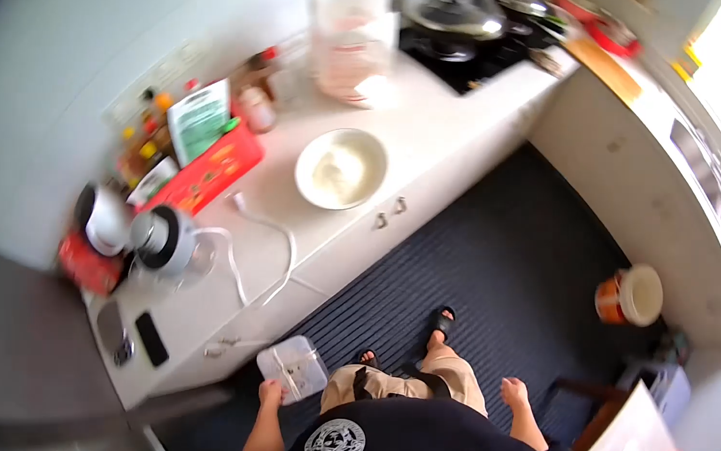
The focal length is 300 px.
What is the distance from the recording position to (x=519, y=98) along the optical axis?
2.885 feet

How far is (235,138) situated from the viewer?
27.64 inches

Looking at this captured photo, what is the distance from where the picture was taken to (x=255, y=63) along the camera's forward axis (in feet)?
2.372

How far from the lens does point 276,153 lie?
31.27 inches

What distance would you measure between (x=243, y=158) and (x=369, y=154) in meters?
0.346

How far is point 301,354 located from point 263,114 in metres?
0.922

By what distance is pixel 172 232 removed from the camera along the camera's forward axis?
55.7 cm

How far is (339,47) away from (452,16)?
458mm

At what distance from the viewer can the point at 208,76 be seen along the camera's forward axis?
0.687 m

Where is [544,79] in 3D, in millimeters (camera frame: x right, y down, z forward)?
(689, -571, 876)

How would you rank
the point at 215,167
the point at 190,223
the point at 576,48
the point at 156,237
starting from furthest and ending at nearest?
the point at 576,48, the point at 215,167, the point at 190,223, the point at 156,237

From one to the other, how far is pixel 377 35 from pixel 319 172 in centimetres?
35.0

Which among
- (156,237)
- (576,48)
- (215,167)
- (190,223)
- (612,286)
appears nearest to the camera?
(156,237)

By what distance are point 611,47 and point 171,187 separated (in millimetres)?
1870

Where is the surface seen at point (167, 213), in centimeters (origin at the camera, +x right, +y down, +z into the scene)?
(-43.6, -3.0, 56.6)

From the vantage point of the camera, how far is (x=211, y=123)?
0.614 metres

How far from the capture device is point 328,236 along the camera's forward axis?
28.36 inches

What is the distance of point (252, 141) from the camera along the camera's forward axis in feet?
2.548

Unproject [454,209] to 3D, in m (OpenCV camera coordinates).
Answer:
(0.471, -0.080, 1.447)

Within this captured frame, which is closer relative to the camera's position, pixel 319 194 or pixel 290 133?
pixel 319 194

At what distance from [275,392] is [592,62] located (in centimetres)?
156.7

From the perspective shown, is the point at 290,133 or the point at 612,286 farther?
the point at 612,286
